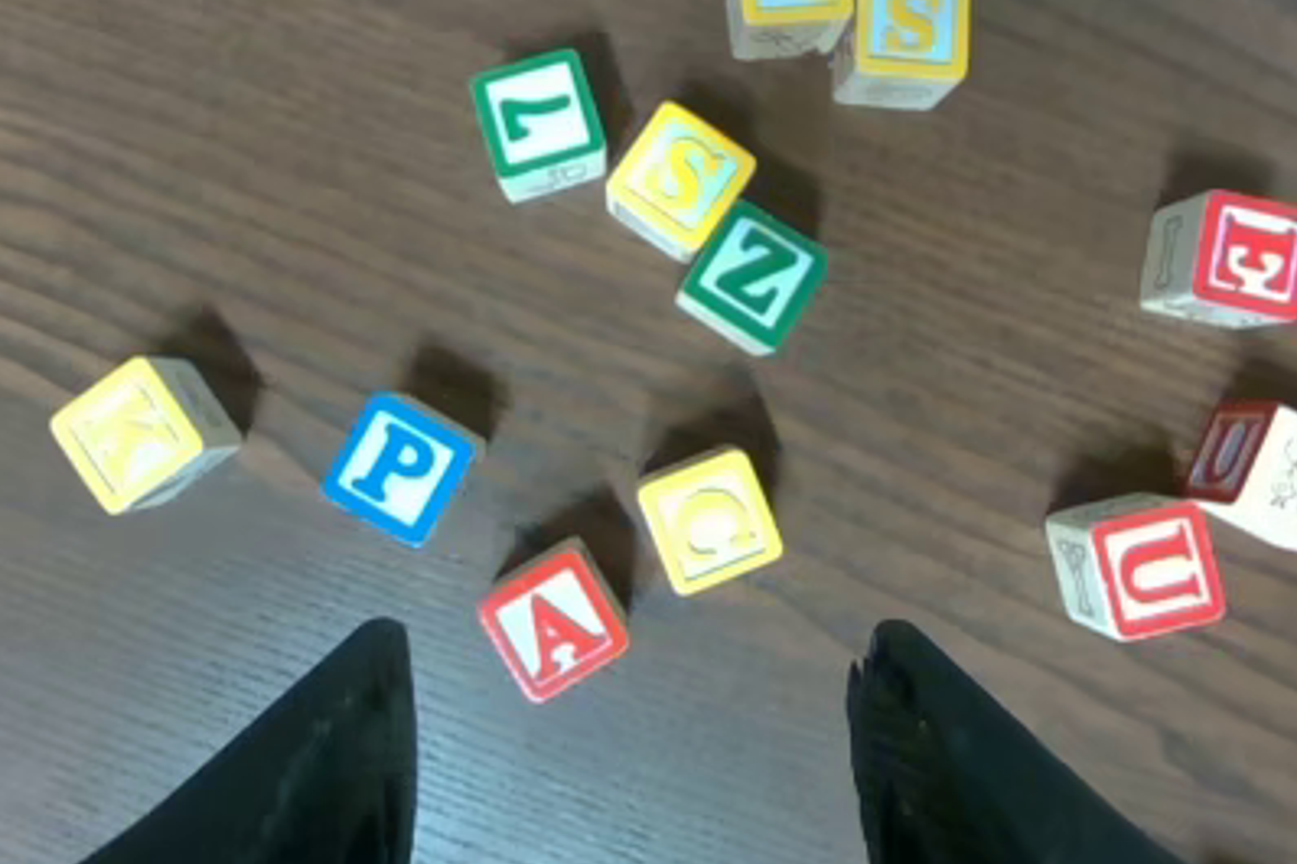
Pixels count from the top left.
Exceeds 0.01 metres in width: the yellow block located at <702, 500>? Format: JSON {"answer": true}
What is the distance between the camera and the yellow block located at <702, 500> in m? No need to be exact. Format: JSON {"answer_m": 0.27}
